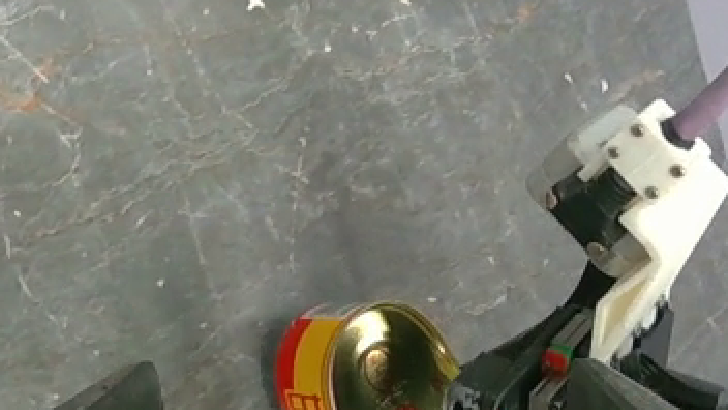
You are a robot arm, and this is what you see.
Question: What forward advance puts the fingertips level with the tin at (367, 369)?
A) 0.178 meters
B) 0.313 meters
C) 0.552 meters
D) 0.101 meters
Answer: D

